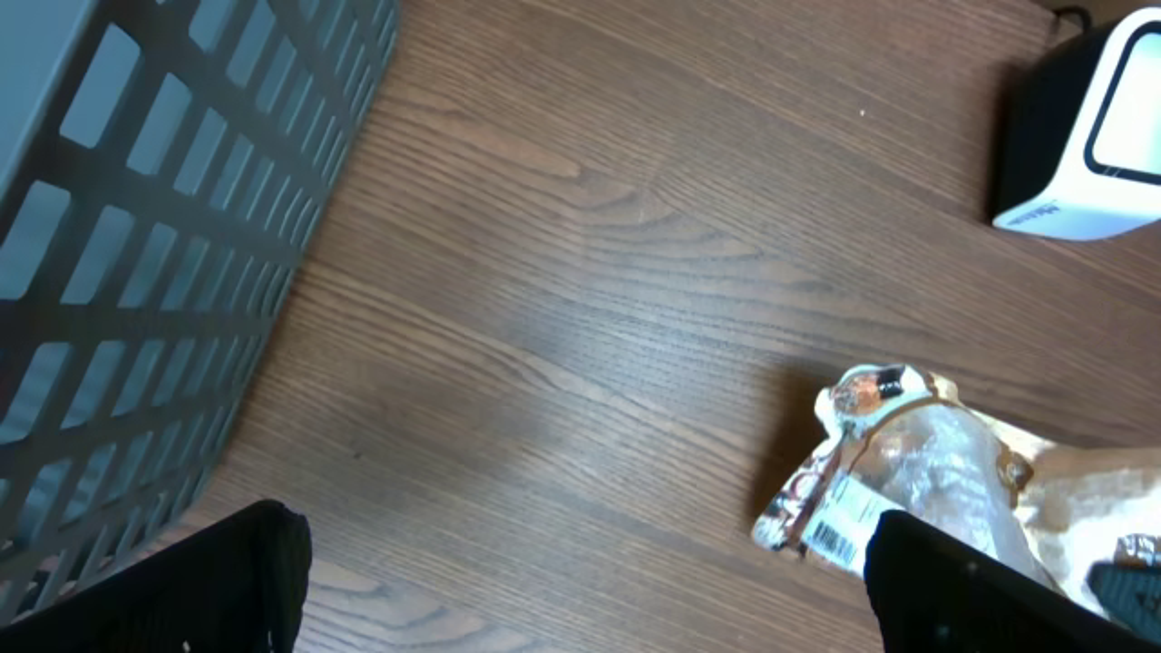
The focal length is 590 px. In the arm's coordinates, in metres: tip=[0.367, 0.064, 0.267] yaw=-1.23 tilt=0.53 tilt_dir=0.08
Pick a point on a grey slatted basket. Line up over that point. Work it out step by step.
Grey slatted basket: pixel (184, 106)
Spot straight below the gripper: (515, 404)
Error right in the image ≈ -0.100 m
Error up in the image ≈ 0.097 m
Image right, in the arm's axes = (cos(yaw), sin(yaw)) = (cos(-1.23), sin(-1.23)) = (0.334, -0.942)
Image up, in the arm's axes = (-sin(yaw), cos(yaw)) = (0.942, 0.334)
Move = error right × image right + error up × image up = -0.100 × (0.334, -0.942) + 0.097 × (0.942, 0.334) = (0.058, 0.127) m
New position = tip + move = (0.367, 0.064) + (0.058, 0.127) = (0.425, 0.191) m
Length of the move = √(0.058² + 0.127²) = 0.140 m
Lined up before the move (within 0.02 m)? 0.140 ≥ 0.02, so no
